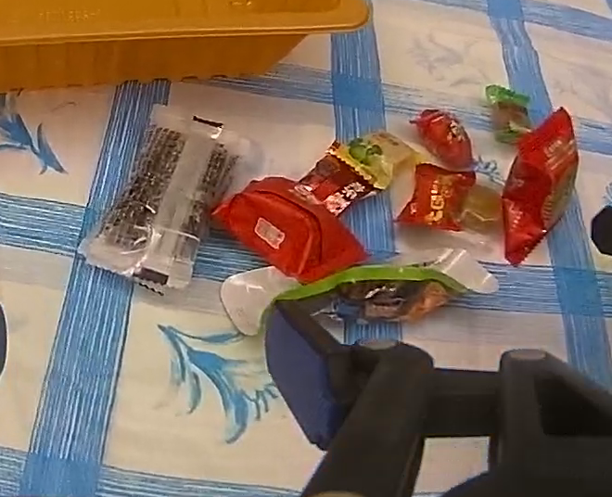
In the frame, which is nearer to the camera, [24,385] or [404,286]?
[24,385]

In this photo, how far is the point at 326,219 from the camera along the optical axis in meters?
0.29

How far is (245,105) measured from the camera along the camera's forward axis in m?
0.35

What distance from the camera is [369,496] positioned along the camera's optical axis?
0.230 feet

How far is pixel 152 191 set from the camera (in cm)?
28.3

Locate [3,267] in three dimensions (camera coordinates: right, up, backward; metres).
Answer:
(-0.125, -0.010, -0.269)

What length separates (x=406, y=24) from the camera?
41.5cm

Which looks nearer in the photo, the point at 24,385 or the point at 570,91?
the point at 24,385

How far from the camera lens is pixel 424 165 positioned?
34.6 cm

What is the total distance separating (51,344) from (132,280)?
4.4 cm

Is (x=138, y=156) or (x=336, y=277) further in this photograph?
(x=138, y=156)

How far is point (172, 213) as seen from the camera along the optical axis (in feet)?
0.91

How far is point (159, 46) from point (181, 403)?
161 mm

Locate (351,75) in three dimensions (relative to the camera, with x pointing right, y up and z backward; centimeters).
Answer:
(2.7, 9.5, -38.0)

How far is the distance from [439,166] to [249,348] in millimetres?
147

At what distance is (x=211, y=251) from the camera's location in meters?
0.30

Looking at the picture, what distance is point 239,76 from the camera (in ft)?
1.17

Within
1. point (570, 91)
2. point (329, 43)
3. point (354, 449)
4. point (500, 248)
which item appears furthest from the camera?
point (570, 91)

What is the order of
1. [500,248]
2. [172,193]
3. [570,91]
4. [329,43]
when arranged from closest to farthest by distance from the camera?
[172,193], [500,248], [329,43], [570,91]

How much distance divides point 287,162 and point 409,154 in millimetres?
61

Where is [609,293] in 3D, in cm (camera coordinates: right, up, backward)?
(16.3, -2.8, -34.4)

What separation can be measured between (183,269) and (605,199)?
253 millimetres
